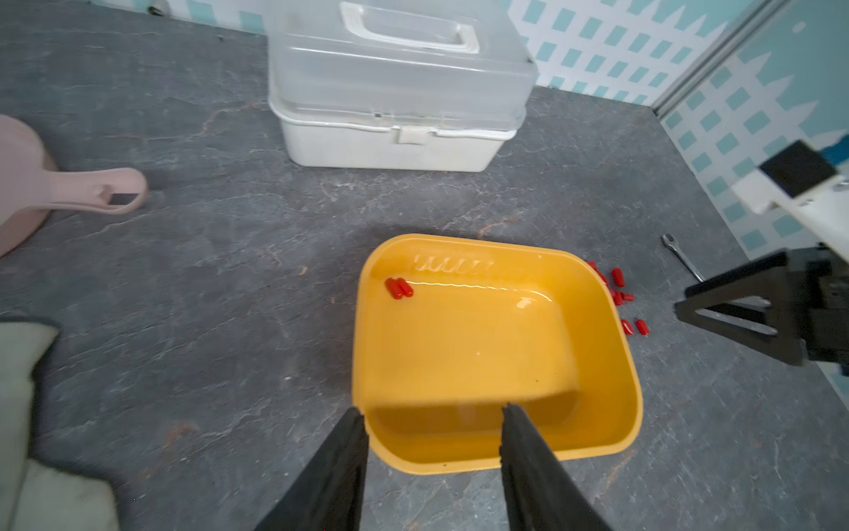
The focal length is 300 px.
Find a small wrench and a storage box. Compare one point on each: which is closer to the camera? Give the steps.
Small wrench: pixel (670, 242), depth ≈ 46.4 cm
Storage box: pixel (402, 82), depth ≈ 26.9 cm
Comparison: 26.9 < 46.4
Closer: storage box
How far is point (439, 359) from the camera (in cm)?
28.0
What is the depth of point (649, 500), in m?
0.28
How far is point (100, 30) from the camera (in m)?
0.33
